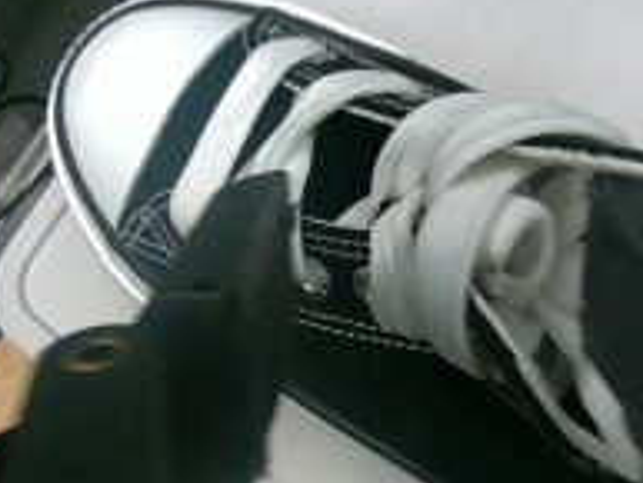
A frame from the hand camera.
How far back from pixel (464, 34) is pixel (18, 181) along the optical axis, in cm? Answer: 113.9 centimetres
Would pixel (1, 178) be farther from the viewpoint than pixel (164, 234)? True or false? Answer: true
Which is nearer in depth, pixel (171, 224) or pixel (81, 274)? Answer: pixel (171, 224)
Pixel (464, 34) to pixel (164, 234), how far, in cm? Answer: 10.1 centimetres
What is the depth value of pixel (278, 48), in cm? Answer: 16.9 centimetres
